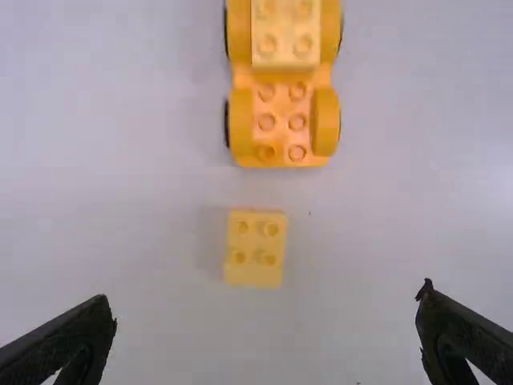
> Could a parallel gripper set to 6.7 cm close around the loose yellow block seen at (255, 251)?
Yes
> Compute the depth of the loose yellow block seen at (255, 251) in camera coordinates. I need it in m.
0.179
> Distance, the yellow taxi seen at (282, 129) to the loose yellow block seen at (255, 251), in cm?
7.0
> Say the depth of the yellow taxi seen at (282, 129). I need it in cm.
16.8
